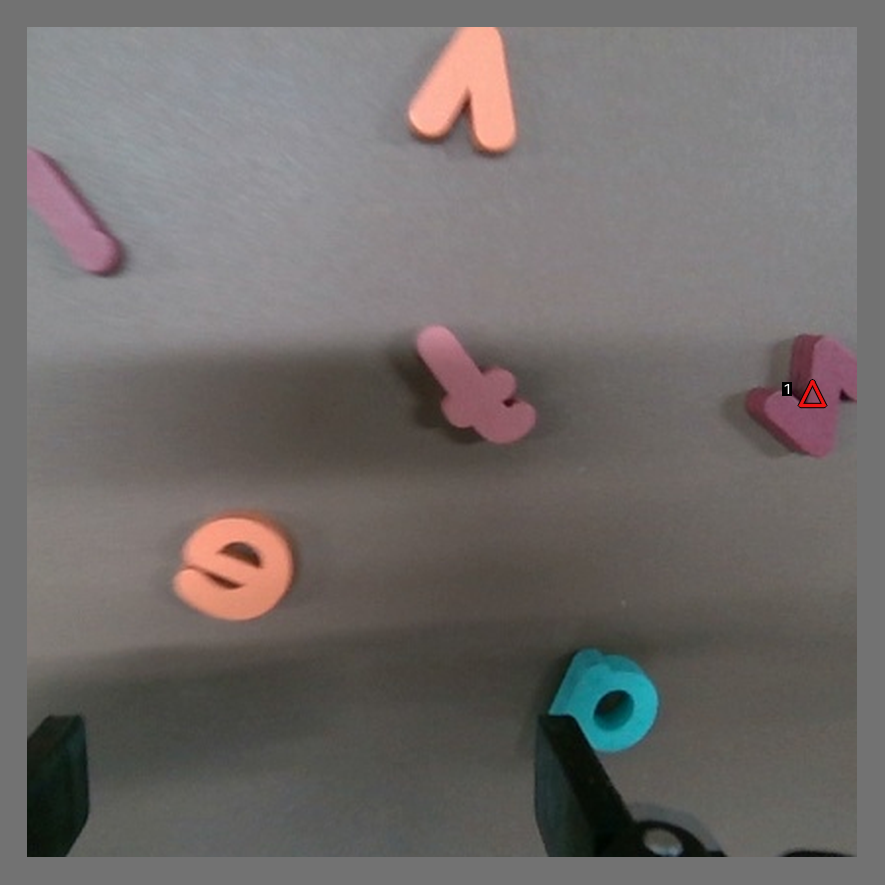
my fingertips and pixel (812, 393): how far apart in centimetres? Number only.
14.0

